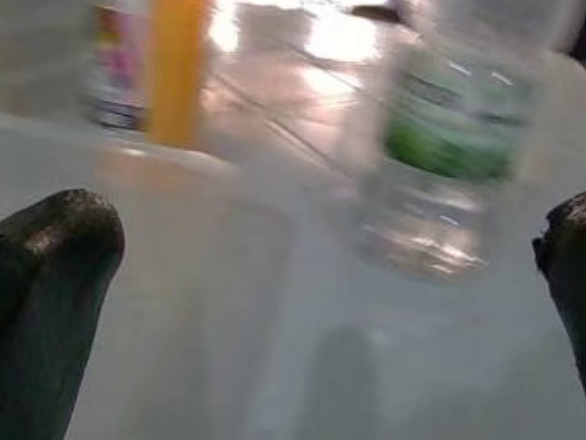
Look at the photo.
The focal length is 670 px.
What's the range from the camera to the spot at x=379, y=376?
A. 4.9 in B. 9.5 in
B.

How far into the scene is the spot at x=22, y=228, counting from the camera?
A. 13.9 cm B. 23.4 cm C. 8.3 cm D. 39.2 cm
C.

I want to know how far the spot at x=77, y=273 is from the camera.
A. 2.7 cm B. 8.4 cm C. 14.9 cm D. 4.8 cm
B.

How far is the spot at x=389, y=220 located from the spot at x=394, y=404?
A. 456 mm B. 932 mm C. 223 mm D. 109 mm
D.

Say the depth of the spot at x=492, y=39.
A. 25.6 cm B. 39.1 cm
A.

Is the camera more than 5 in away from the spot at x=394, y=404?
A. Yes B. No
A.

